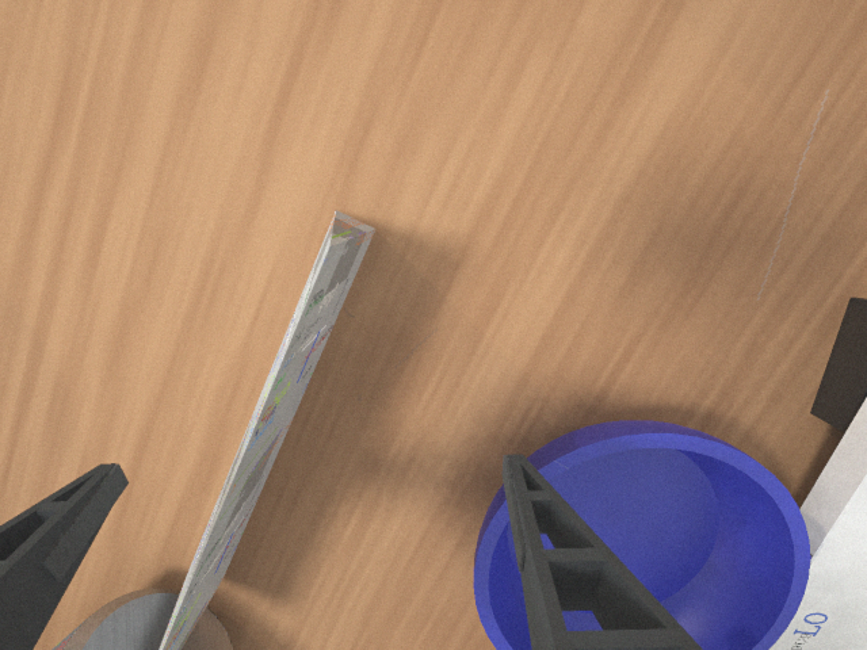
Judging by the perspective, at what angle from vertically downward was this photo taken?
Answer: 15°
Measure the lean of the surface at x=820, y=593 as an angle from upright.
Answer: 80°
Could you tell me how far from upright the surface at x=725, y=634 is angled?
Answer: 13°
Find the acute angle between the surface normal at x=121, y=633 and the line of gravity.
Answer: 90°
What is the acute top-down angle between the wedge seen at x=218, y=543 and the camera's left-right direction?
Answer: 64°
